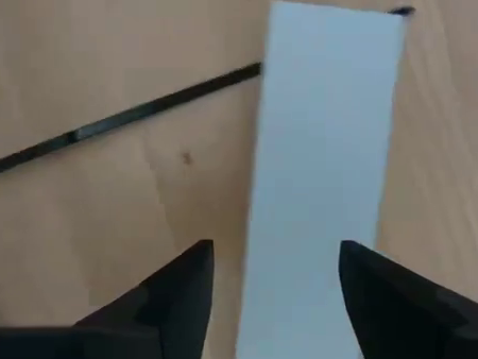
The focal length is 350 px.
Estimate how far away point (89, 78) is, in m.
0.146
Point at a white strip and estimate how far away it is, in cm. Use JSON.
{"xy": [334, 47], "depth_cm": 13.4}
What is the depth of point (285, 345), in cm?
14.8
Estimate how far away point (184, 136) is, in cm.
14.7
